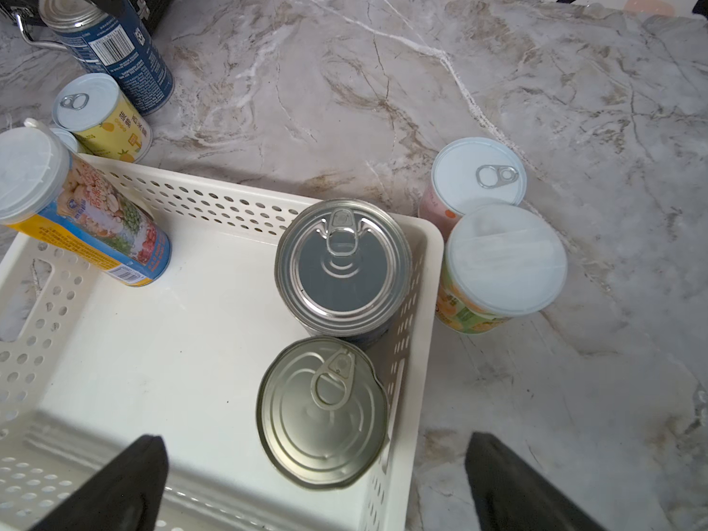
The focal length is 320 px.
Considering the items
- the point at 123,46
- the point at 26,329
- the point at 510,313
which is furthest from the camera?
the point at 123,46

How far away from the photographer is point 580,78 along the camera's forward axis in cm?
39.5

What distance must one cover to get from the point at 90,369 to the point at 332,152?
322mm

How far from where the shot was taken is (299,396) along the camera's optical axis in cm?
17.9

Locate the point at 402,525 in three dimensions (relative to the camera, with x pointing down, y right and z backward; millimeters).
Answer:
(135, 26, -183)

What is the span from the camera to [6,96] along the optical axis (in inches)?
15.67

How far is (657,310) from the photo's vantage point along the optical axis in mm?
308

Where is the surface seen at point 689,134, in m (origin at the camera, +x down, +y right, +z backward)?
(-0.124, 0.337, -0.369)

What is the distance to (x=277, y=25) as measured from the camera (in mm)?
433

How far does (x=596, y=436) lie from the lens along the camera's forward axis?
27.4 cm

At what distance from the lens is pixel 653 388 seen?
28.7 centimetres

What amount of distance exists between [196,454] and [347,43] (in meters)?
0.466

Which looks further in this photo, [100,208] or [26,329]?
[26,329]

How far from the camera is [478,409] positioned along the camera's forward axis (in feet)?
0.911

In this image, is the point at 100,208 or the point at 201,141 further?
the point at 201,141

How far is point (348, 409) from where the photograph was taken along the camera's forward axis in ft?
0.576

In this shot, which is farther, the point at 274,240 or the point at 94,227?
the point at 274,240

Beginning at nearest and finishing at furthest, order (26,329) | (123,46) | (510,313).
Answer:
(510,313)
(26,329)
(123,46)

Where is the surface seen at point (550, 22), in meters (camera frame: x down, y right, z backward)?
(-0.279, 0.238, -0.427)

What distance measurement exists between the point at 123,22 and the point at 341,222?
32.4cm

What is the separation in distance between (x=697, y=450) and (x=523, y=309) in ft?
0.621

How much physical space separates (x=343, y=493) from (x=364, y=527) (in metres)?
0.026

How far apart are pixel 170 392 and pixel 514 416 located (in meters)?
0.296
